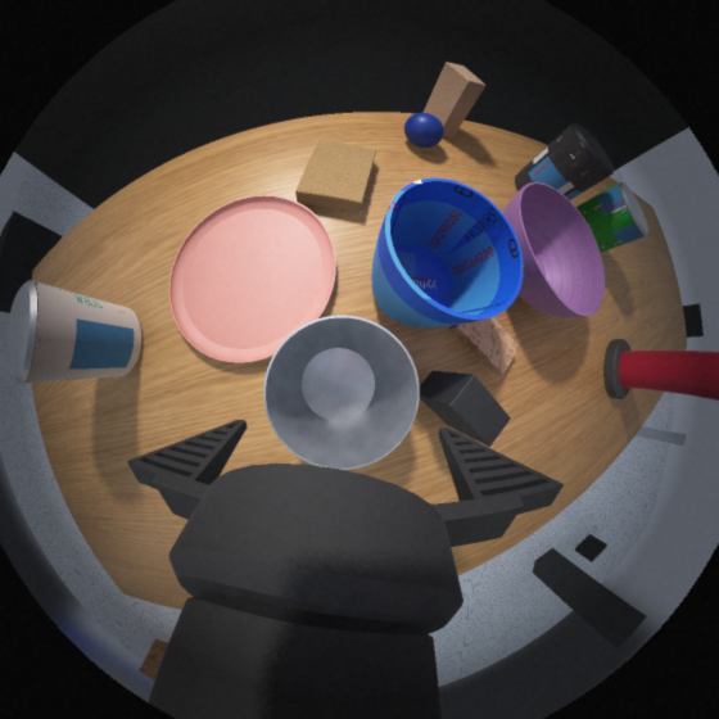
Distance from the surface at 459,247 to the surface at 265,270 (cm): 15
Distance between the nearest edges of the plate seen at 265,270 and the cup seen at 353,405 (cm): 1
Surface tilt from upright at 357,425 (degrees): 23
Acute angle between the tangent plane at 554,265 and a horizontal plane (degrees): 46
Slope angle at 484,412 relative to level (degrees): 0
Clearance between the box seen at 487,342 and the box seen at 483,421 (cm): 4
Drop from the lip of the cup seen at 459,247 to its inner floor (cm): 8
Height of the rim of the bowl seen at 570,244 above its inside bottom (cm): 7
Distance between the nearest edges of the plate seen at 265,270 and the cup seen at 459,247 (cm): 3
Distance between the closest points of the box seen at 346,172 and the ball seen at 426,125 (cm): 5
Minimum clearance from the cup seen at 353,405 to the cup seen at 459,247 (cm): 2
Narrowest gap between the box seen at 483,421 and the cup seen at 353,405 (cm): 2
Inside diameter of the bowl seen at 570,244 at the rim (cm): 12
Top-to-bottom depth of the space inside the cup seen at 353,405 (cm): 6
